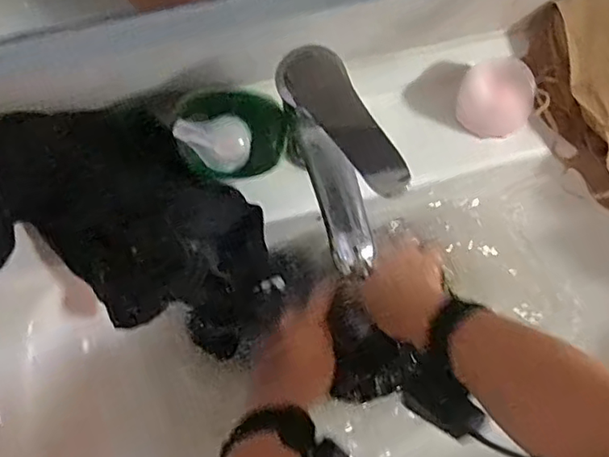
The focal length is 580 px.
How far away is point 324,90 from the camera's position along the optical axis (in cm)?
35.5

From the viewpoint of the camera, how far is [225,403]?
0.580m

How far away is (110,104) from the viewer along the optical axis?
46.6 centimetres

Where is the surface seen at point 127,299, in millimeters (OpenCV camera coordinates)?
(-139, 54, 480)

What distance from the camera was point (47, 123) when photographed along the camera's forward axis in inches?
17.74

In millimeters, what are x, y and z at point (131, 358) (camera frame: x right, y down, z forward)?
(-156, 115, 556)

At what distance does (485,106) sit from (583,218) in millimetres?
159

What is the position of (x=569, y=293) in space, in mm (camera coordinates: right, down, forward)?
(264, 63, 570)

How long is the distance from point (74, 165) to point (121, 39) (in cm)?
11.3

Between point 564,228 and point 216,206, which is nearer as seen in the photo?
point 216,206

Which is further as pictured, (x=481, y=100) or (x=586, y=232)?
(x=586, y=232)

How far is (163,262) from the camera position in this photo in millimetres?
489

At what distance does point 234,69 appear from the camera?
499 mm

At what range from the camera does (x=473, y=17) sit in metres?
0.521

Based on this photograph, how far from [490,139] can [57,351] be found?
1.377 ft

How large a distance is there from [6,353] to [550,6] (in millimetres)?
554

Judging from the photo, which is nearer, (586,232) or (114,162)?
(114,162)

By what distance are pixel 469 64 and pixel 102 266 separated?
36.4 cm

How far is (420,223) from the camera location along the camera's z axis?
0.581 metres

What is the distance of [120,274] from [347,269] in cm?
19.5

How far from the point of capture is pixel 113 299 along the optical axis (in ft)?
1.566
